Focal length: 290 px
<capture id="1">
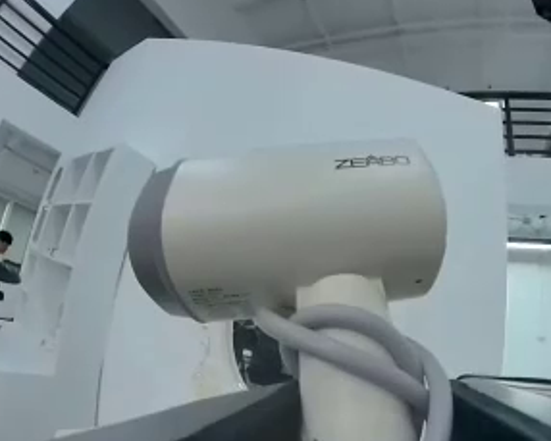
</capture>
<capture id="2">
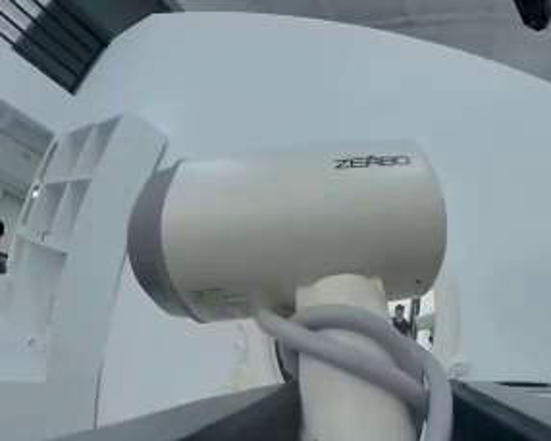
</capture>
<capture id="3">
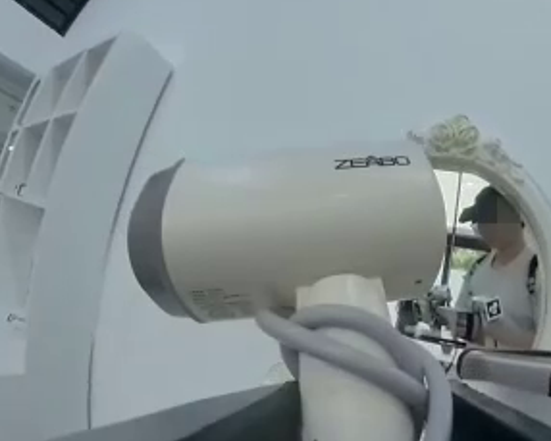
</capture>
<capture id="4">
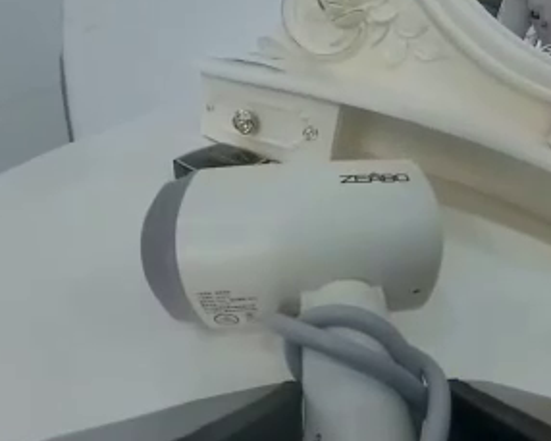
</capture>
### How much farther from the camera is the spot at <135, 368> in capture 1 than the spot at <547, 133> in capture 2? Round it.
0.7 m

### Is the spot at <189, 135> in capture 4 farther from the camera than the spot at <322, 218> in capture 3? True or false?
True

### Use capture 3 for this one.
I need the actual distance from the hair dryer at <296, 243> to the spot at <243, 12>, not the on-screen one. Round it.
About 1.3 m

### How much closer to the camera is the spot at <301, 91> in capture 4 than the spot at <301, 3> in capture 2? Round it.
4.0 m

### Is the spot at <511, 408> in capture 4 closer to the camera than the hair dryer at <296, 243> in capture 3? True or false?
True

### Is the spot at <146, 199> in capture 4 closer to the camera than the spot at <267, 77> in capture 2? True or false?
True

